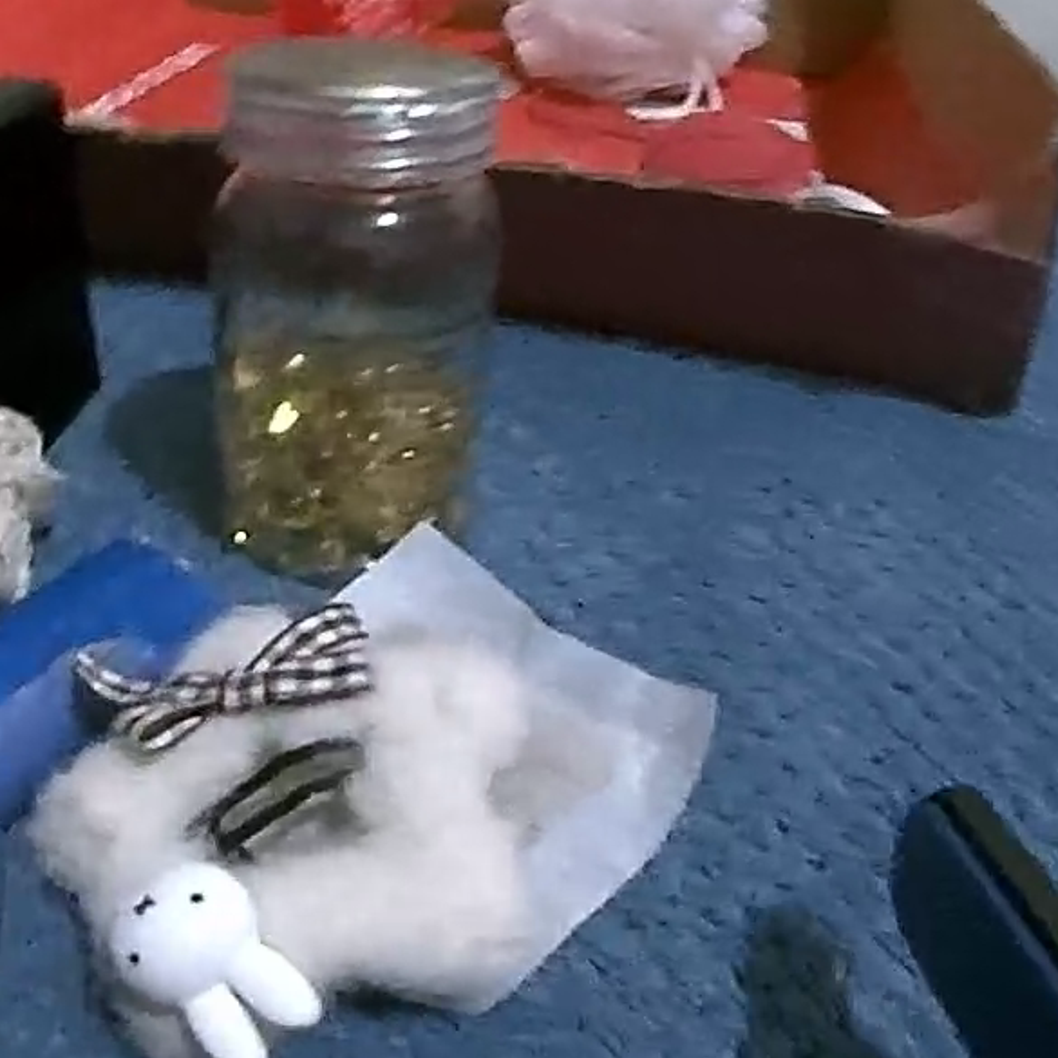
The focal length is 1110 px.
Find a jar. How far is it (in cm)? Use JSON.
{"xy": [355, 228], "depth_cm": 14.6}
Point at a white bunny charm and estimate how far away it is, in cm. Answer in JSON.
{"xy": [185, 939], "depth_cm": 9.9}
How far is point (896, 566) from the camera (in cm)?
18.0
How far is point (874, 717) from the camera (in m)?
0.15
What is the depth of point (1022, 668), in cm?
16.0
